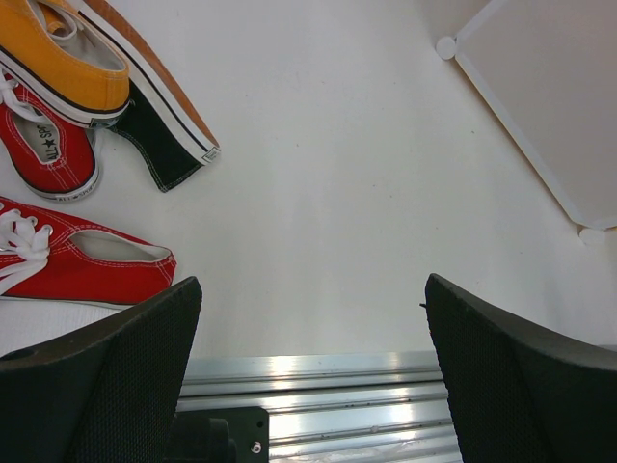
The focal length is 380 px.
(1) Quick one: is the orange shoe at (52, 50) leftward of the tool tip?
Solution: Yep
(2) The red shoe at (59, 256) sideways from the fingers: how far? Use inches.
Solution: Left by 8.4 inches
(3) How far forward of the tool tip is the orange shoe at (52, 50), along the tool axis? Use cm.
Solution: 22.8 centimetres
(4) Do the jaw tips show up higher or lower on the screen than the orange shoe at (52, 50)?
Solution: Lower
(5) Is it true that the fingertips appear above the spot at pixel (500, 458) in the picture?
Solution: Yep
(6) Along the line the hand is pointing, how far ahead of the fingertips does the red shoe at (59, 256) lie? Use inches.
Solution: 4.2 inches
